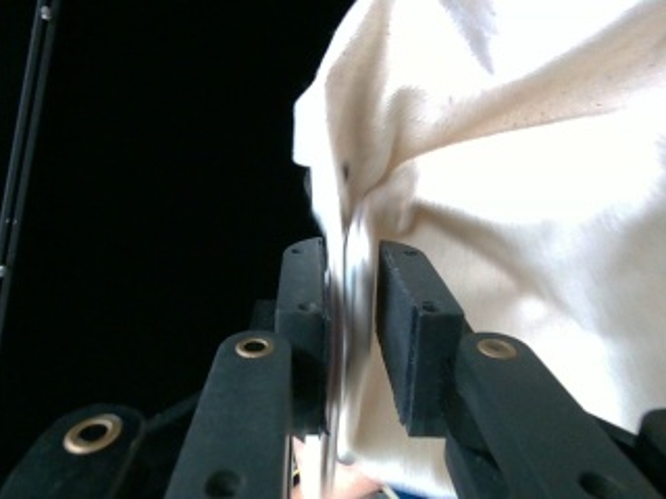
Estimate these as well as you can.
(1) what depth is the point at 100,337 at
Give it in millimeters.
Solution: 1041
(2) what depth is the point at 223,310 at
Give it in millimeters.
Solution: 1187
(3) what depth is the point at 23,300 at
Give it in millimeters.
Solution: 934
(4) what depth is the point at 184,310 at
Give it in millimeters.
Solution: 1133
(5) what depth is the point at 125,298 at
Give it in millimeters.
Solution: 1052
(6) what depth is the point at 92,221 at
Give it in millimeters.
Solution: 978
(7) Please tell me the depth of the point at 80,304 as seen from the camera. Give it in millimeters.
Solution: 1000
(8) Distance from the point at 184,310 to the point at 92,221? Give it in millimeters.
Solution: 310
